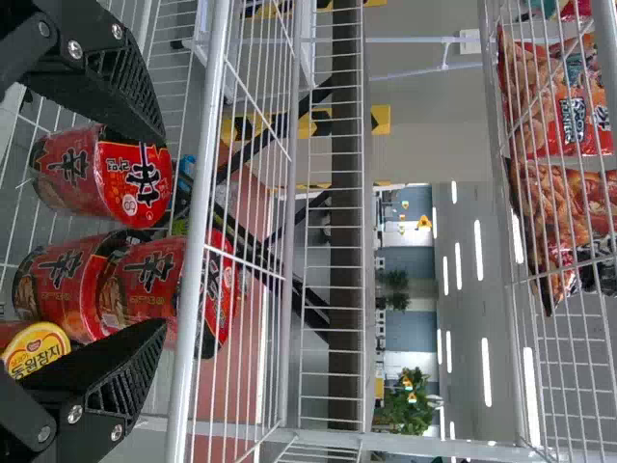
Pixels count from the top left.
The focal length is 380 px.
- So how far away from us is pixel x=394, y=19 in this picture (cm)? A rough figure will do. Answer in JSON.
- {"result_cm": 170}
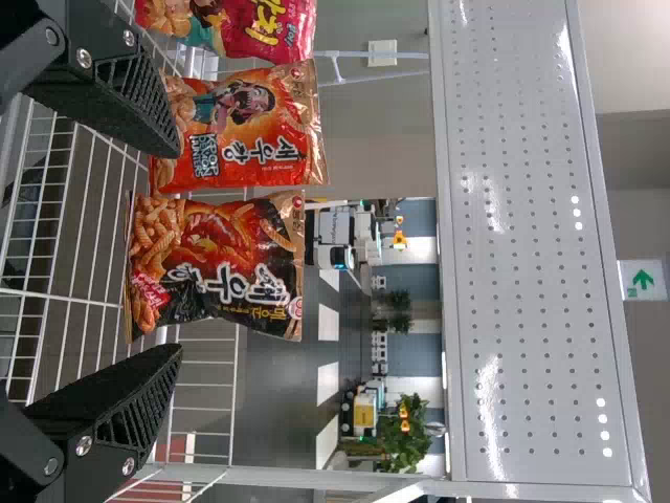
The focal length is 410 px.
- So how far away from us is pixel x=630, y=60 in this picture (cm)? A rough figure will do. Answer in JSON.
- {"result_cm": 155}
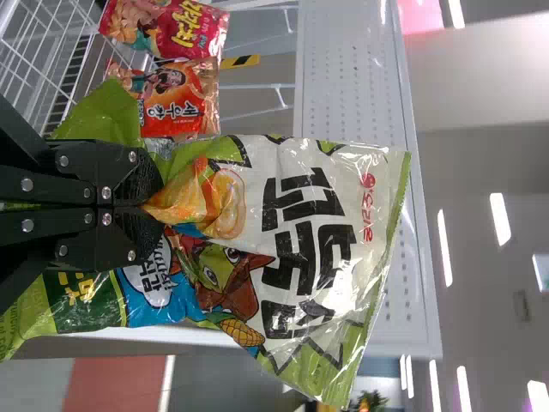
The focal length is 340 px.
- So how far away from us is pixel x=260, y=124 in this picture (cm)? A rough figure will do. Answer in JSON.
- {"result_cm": 188}
